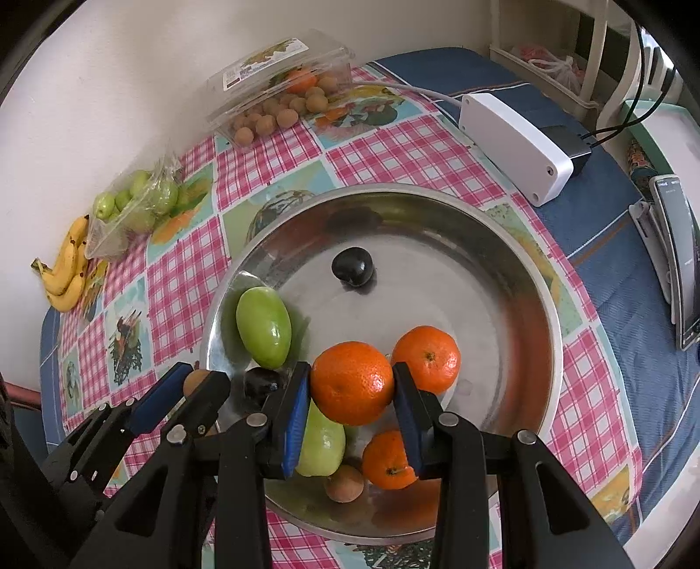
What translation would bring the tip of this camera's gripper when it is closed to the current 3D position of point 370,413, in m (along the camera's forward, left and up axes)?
(-0.029, -0.008, -0.009)

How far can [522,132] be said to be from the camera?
14.4 cm

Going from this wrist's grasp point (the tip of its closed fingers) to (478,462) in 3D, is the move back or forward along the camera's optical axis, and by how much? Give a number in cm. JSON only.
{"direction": "back", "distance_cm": 7.4}

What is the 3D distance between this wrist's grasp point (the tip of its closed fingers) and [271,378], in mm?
66

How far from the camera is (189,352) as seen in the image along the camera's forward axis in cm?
20.8

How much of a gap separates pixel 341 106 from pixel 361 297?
0.244 meters

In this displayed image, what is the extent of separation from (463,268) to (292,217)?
0.123 m

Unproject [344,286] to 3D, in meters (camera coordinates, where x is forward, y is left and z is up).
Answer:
(0.191, 0.003, 0.010)

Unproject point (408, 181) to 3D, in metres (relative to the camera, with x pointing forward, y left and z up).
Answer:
(0.205, -0.050, 0.099)

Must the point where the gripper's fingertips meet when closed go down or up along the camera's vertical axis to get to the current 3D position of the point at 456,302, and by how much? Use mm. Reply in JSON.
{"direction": "up", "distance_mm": 35}

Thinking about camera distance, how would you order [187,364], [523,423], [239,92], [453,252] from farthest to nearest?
1. [239,92]
2. [453,252]
3. [187,364]
4. [523,423]

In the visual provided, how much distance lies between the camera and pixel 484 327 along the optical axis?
158 millimetres

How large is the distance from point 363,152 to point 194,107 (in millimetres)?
287

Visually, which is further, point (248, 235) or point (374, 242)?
point (248, 235)

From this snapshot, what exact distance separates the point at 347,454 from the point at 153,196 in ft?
1.071

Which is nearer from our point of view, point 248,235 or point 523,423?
point 523,423

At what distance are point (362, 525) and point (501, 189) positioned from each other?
266 millimetres

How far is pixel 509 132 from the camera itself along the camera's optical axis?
0.507 feet

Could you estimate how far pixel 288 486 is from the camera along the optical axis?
5.63 inches

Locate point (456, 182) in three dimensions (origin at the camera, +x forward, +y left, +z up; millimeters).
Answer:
(196, -90, 99)

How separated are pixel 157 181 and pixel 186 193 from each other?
56 mm

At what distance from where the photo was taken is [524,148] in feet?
0.490

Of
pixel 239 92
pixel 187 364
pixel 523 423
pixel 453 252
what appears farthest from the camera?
pixel 239 92

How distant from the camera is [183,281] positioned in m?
0.234

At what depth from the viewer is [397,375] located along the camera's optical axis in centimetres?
10.5

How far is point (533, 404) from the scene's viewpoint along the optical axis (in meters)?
0.119

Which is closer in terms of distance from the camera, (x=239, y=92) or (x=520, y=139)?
(x=520, y=139)
